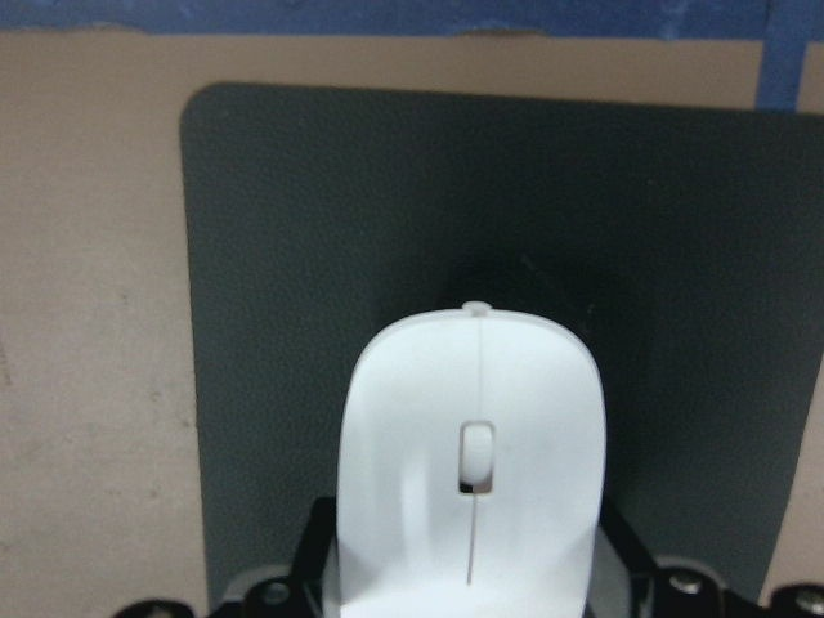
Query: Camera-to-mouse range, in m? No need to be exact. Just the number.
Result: 0.13
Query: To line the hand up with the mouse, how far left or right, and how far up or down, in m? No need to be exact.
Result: right: 0.00, up: 0.03
